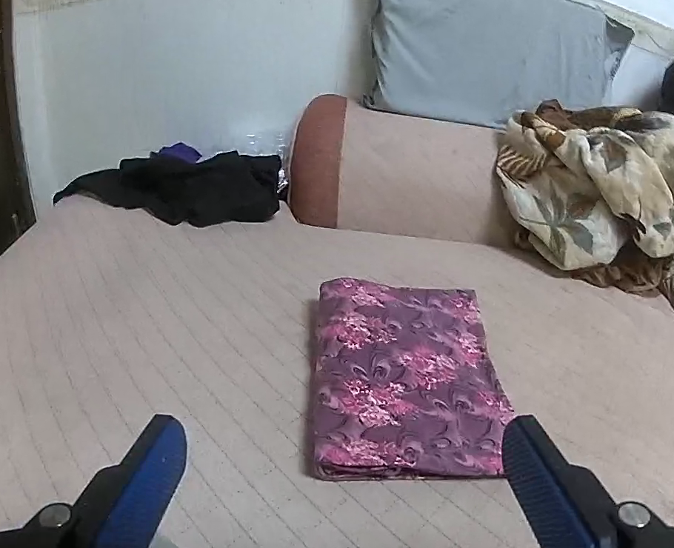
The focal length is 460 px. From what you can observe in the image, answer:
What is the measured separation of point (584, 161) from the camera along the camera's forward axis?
74.7cm

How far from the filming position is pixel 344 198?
91.6 centimetres

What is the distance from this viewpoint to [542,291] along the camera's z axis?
0.76 meters

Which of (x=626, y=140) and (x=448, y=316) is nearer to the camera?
(x=448, y=316)

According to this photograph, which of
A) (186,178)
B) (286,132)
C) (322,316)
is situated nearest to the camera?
(322,316)

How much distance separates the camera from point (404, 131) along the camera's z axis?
928mm

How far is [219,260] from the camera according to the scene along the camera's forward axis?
746 mm

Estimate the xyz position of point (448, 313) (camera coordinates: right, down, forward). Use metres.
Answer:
(0.151, 0.053, 0.602)

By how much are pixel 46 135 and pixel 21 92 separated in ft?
0.58

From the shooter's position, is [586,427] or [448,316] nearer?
[586,427]

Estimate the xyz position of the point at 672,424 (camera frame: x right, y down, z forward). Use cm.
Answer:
(47.0, 20.6, 48.3)

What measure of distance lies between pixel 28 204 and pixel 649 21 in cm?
192.1

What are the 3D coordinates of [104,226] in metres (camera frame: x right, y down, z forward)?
(-0.455, -0.095, 0.804)

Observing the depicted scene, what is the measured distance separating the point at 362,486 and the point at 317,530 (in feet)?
0.22

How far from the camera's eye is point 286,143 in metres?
1.13

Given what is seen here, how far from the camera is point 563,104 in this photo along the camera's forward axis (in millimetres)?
954

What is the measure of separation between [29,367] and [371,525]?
462 millimetres

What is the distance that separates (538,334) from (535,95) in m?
0.62

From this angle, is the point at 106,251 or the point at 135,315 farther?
the point at 106,251

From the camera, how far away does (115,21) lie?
1003 millimetres

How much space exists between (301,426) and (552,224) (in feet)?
2.03

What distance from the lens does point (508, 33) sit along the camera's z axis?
0.90m

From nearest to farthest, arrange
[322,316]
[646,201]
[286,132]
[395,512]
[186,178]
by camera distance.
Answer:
[395,512] → [322,316] → [646,201] → [186,178] → [286,132]
